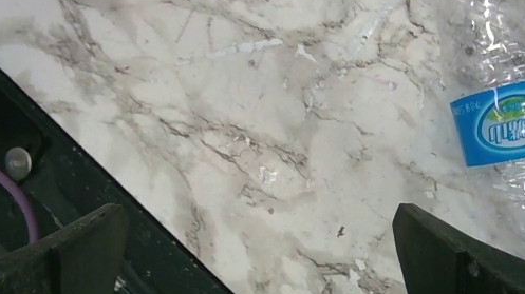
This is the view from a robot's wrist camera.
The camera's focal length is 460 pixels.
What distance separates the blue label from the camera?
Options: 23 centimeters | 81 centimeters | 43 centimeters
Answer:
23 centimeters
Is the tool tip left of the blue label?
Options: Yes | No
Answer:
Yes
